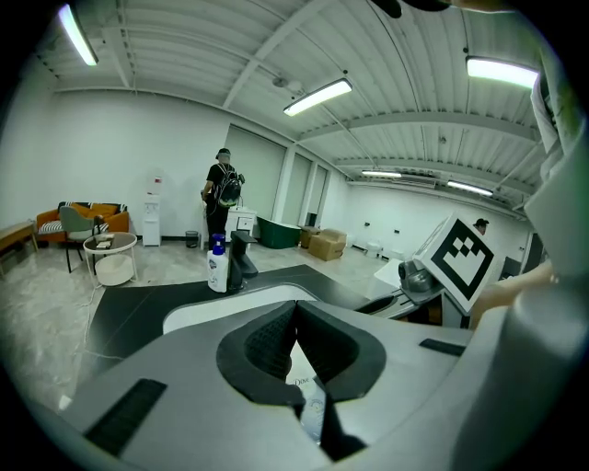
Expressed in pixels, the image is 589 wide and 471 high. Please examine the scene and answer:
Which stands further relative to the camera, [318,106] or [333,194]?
[333,194]

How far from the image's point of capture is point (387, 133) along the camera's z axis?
2255mm

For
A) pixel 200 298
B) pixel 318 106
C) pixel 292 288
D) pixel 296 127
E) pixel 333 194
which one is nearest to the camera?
pixel 200 298

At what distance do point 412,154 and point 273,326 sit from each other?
438.2 cm

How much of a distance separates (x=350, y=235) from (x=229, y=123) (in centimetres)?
497.1

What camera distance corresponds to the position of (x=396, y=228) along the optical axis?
13.773 feet

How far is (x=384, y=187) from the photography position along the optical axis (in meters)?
4.353

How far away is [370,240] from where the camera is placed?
15.762 feet

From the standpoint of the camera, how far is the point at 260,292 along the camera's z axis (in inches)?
17.72

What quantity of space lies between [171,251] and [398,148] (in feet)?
17.213

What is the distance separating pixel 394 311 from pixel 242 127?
12.103 ft

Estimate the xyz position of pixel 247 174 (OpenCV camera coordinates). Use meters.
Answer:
(-1.165, -1.435, 3.098)

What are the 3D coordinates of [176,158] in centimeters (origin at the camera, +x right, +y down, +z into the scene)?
(-217.8, -137.7, 189.2)

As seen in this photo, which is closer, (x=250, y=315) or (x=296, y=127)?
(x=250, y=315)

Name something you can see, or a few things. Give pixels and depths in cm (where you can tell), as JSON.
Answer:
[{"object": "bottle", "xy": [310, 406]}, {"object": "person", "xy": [220, 197], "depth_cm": 177.7}]

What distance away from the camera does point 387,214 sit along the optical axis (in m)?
4.382

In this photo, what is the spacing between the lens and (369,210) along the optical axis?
481.5 cm

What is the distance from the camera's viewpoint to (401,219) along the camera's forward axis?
4080mm
